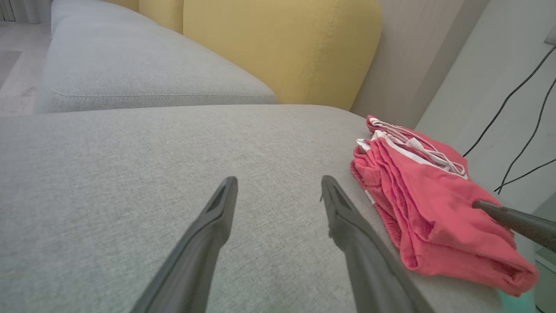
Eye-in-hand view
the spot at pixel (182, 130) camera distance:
24 cm.
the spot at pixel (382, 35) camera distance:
74 cm.
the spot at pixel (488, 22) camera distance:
68 cm.
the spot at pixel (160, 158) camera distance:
19 cm.
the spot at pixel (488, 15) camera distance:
68 cm.
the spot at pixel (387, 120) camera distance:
79 cm.
